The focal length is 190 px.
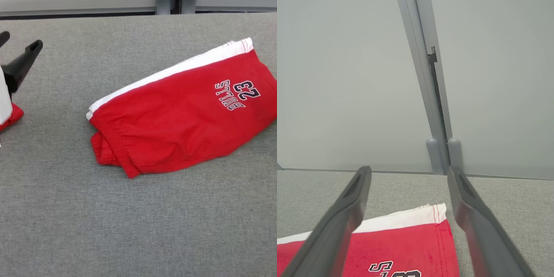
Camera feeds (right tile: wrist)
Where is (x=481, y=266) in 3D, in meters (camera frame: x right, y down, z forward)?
(0.022, 0.043, 0.060)

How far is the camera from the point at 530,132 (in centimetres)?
50.5

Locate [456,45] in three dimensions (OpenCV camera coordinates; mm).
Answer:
(91, -205, 438)

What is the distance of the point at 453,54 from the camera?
45.2 centimetres

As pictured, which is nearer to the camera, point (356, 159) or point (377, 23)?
point (377, 23)

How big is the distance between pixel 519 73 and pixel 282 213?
1.824 feet

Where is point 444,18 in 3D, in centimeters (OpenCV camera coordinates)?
(6.0, -24.8, 41.5)

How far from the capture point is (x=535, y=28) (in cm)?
38.0

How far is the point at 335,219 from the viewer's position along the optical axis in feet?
0.219

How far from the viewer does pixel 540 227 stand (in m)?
0.210

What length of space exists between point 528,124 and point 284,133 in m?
0.935

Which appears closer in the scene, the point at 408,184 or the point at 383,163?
the point at 408,184

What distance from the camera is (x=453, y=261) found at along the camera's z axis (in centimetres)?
18.6

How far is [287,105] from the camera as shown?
2.330 ft

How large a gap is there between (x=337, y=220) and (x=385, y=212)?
0.723 ft

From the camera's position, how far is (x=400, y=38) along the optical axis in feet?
1.521

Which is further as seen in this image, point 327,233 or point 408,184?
point 408,184

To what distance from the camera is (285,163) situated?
3.245ft

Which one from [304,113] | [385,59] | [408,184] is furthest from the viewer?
[304,113]

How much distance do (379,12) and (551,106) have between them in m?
0.447

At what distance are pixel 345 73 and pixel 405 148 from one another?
30.4 cm

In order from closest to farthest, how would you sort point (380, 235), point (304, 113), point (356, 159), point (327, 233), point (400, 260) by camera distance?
point (327, 233)
point (400, 260)
point (380, 235)
point (304, 113)
point (356, 159)

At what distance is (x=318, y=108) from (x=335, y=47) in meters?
0.245
